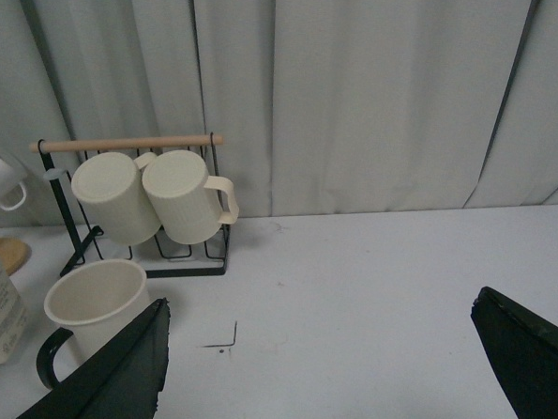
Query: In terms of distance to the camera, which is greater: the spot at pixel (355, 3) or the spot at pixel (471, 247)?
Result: The spot at pixel (471, 247)
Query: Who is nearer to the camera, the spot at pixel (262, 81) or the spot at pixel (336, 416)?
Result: The spot at pixel (336, 416)
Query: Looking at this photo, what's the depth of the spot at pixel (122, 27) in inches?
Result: Around 18.2 inches
